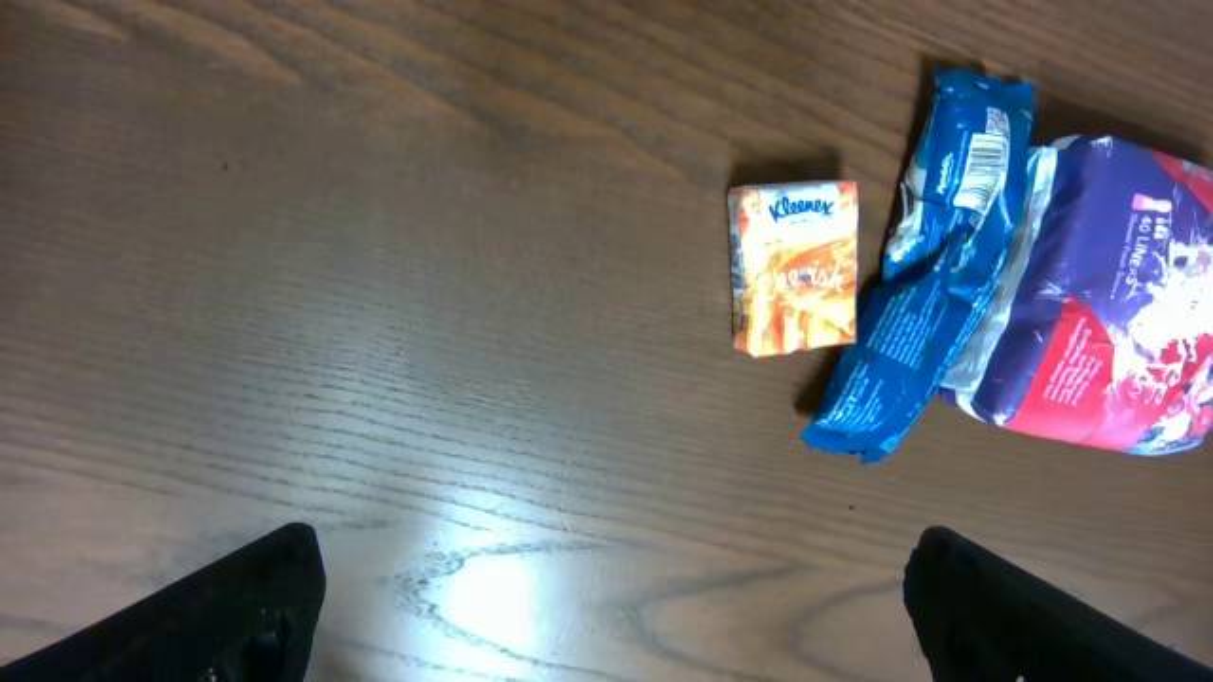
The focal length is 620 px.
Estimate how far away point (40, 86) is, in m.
0.226
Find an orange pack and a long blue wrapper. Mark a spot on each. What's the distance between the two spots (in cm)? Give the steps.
Orange pack: pixel (793, 220), depth ≈ 25.9 cm
Long blue wrapper: pixel (967, 177), depth ≈ 26.8 cm
Offset across the image ≈ 8.3 cm
Depth offset = 26.8 − 25.9 = 0.9 cm
Distance = √(offset across the image² + depth offset²) = √(8.3² + 0.9²) = 8.3 cm
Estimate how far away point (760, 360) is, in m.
0.306
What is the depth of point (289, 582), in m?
0.089
